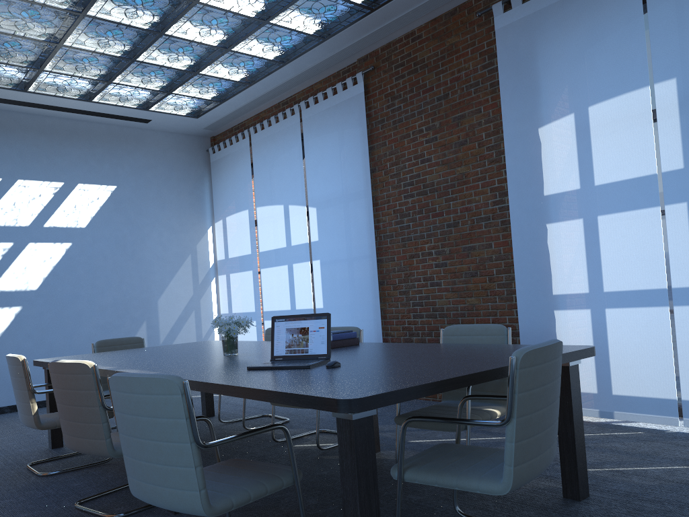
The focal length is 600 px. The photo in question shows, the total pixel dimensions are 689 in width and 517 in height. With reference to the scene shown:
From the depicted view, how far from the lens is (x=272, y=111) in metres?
8.55

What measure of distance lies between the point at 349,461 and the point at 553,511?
1.44m

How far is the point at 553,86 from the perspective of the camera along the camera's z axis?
512cm

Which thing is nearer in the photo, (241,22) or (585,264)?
(585,264)

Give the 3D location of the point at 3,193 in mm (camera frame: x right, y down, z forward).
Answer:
(-4513, -1173, 7880)

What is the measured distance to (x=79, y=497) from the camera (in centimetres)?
388

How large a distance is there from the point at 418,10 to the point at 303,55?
60.4 inches

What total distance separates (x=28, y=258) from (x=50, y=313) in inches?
31.2

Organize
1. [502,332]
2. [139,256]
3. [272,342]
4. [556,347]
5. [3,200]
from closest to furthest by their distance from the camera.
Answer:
1. [556,347]
2. [272,342]
3. [502,332]
4. [3,200]
5. [139,256]

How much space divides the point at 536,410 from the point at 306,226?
5.75m

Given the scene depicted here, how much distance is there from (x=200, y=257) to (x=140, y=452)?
744 cm

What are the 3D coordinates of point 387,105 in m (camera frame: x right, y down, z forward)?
(0.48, -2.00, 6.76)

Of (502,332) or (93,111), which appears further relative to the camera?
(93,111)

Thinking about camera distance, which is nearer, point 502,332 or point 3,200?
point 502,332

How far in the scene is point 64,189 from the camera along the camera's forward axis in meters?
8.38

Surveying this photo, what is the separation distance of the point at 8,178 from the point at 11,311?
69.5 inches

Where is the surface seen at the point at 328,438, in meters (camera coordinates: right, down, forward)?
(-0.14, 1.32, 5.03)

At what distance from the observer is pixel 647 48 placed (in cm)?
505

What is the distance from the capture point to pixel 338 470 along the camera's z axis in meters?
4.07

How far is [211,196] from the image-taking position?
9869 millimetres

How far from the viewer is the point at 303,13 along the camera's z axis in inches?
233

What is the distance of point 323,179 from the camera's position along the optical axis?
298 inches

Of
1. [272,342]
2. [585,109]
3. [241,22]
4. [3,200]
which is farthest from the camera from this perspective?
[3,200]
